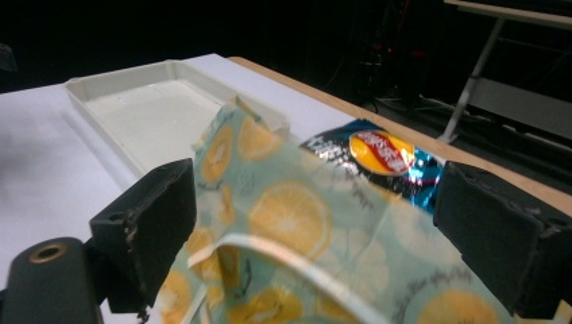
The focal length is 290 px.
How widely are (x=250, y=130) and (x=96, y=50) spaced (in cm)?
130.1

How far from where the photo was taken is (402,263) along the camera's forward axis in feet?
0.50

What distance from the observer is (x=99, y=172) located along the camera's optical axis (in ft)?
1.16

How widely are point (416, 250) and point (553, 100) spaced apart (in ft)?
5.47

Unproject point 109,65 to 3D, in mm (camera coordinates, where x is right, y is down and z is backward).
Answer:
(-743, -407, -1233)

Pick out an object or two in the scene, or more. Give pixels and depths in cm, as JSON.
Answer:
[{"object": "cloth bag", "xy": [283, 208], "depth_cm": 17.9}, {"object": "chip packet", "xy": [382, 153], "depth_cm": 26.0}]

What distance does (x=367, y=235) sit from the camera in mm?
163

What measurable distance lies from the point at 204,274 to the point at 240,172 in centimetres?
7.0

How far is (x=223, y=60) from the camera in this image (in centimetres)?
70.1

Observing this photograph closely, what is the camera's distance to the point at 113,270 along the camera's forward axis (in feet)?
0.21

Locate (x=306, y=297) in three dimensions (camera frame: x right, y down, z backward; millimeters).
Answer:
(11, 72, -154)

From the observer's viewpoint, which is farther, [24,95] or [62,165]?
[24,95]

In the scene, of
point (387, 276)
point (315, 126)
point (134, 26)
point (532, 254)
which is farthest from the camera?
point (134, 26)

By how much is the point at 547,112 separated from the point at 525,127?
1.631 ft

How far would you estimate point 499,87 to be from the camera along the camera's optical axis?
143.7cm

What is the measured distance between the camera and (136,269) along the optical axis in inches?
2.50

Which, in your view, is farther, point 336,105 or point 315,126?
point 336,105

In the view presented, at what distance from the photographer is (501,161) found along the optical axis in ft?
5.16
